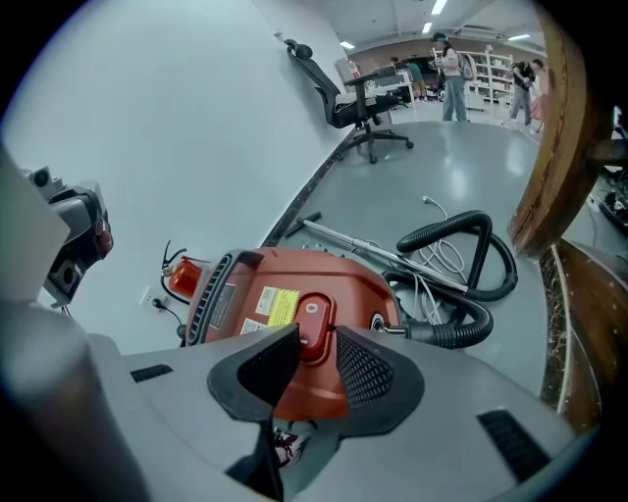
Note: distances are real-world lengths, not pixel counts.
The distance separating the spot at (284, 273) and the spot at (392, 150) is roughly 146.8 cm.
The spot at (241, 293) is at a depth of 16.5 cm.
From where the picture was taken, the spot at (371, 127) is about 109.2 cm away.
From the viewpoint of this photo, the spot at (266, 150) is 74.1 cm away.
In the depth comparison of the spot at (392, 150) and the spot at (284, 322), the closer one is the spot at (284, 322).
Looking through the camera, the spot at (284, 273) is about 16.3 cm away.
